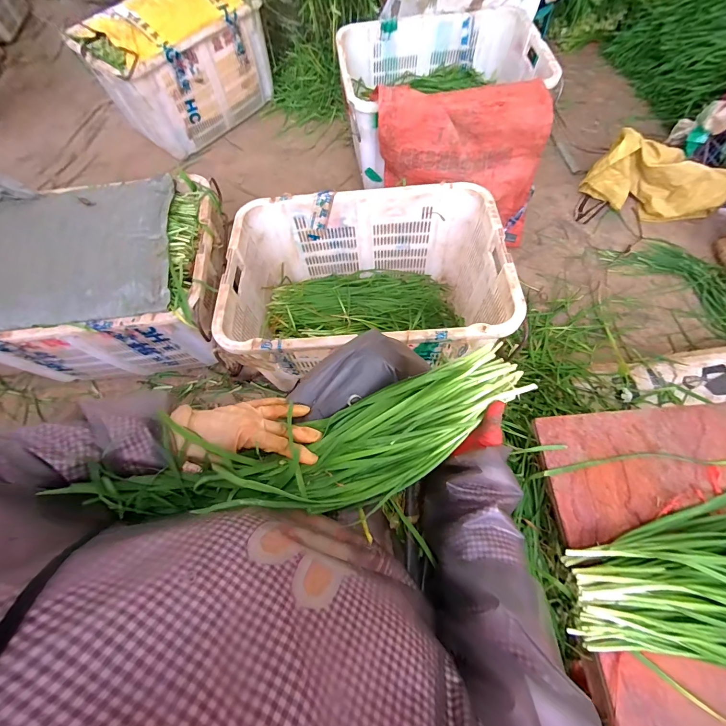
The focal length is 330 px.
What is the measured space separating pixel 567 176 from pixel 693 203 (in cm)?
44.9

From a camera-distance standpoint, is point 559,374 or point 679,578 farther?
point 559,374

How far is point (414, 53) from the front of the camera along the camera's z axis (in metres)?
1.304

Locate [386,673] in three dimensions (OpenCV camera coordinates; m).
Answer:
(0.016, 0.215, 0.227)

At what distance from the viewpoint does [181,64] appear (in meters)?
1.233

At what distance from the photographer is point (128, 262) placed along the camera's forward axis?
2.539ft

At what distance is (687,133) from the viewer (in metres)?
1.254

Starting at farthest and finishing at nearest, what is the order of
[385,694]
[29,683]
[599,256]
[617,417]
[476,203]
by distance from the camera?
[599,256] > [476,203] > [617,417] > [385,694] > [29,683]

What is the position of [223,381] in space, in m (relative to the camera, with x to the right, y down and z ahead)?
(-0.456, 0.060, 1.072)

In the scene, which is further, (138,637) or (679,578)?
(679,578)

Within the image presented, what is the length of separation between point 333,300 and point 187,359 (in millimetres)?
483

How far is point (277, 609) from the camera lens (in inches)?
8.82

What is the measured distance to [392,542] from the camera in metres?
0.446

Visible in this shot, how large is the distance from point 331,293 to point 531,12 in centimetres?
140.7

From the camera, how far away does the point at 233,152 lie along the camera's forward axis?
1541 millimetres

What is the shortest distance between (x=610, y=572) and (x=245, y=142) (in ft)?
6.406

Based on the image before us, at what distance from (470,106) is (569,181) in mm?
663

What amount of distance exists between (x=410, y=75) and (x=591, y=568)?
67.89 inches

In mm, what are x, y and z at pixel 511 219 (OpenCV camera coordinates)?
(550, -531, 1219)

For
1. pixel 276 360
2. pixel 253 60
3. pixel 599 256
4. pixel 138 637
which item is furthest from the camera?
pixel 253 60

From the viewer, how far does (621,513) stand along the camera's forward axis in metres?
0.529

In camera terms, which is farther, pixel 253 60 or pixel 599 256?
pixel 253 60

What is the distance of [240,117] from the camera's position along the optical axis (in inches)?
61.19
